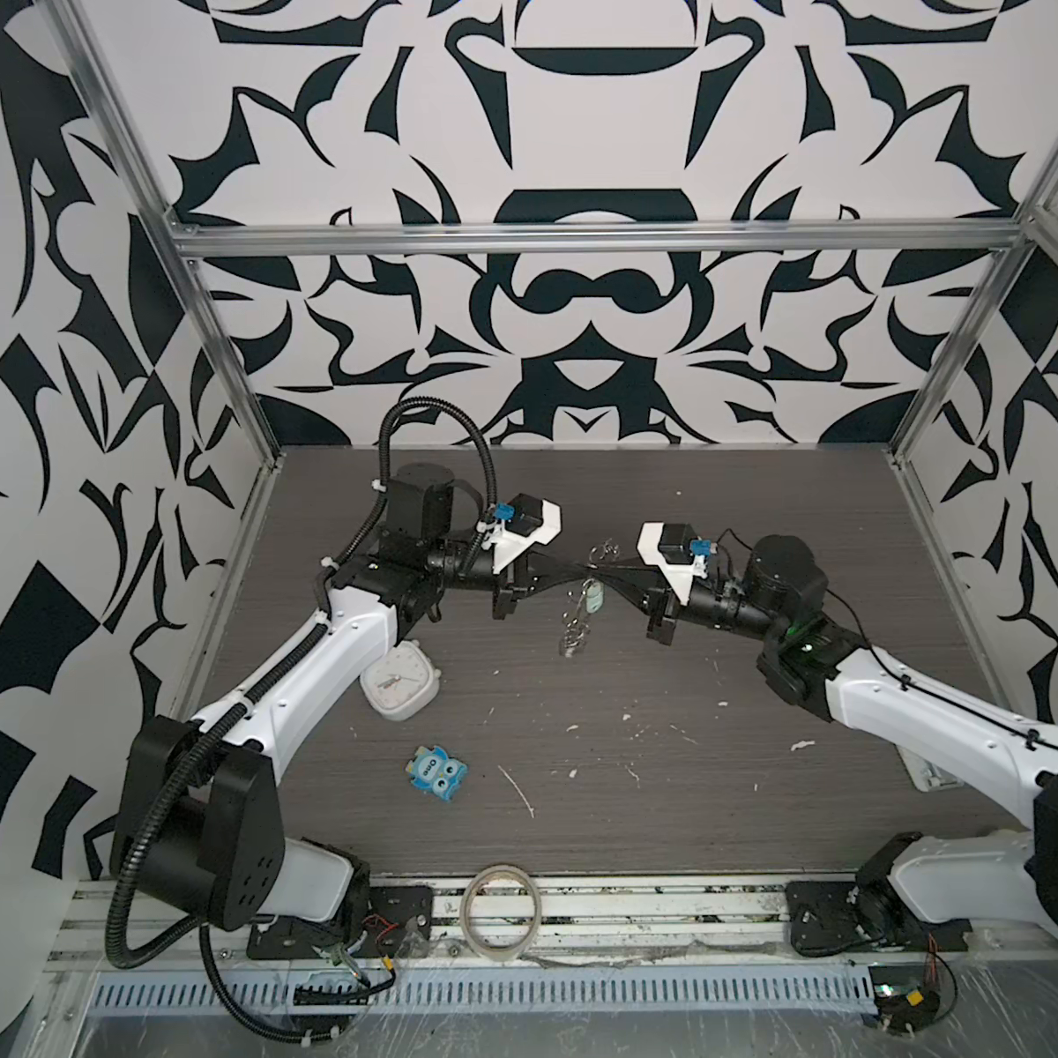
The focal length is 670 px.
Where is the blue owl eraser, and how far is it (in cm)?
(434, 770), 85.0 cm
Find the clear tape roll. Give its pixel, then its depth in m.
(468, 899), 0.749 m
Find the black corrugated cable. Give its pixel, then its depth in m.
(189, 938), 0.457 m
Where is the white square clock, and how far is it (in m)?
(405, 687), 0.905 m
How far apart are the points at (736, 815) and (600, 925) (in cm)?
21.0
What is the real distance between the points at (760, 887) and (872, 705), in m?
0.362
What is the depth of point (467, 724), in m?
0.905
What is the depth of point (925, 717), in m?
0.524
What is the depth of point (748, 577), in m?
0.623
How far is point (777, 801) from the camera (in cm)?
85.1
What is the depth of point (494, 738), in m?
0.897
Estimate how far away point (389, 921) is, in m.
0.741
